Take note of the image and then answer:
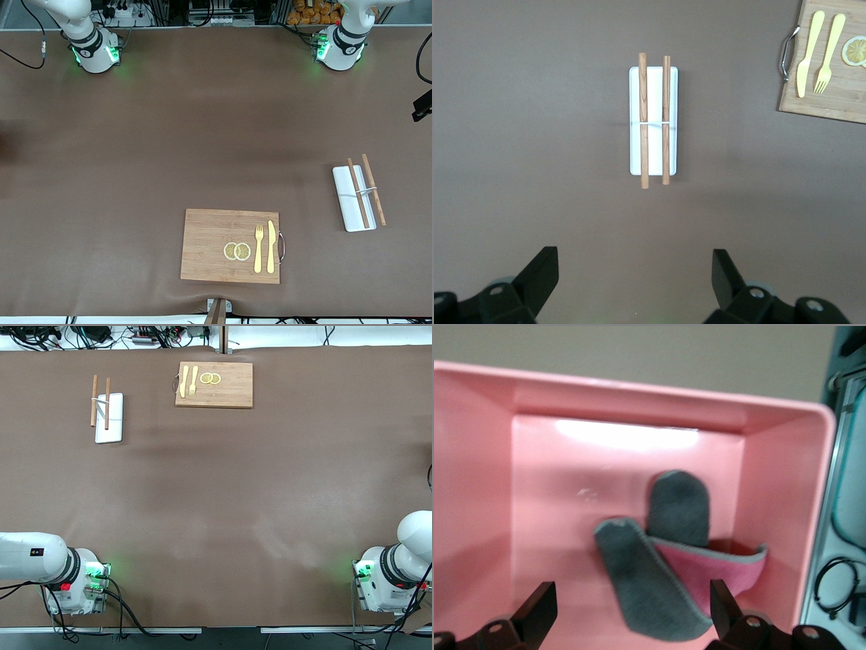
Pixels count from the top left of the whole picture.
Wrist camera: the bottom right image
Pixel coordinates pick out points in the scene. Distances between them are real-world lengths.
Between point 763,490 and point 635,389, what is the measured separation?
0.148 m

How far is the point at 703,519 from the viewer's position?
0.812 ft

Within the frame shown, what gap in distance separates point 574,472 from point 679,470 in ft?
0.325

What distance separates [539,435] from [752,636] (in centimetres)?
22.3

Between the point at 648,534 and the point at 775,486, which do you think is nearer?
the point at 775,486

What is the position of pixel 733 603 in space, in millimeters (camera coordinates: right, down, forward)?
(38, 53, 120)

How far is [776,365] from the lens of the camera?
0.834ft

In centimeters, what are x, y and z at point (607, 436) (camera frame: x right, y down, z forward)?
(-4.2, -4.9, 24.5)

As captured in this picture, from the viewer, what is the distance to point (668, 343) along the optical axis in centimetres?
24.1

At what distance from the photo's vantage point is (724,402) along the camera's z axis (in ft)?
0.507

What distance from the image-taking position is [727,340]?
246mm

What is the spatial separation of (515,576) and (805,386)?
34.5 centimetres

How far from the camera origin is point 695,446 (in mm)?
257

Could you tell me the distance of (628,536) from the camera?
0.250 metres

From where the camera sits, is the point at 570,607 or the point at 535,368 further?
the point at 570,607

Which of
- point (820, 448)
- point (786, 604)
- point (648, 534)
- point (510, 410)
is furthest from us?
point (648, 534)

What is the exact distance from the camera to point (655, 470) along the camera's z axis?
0.841ft
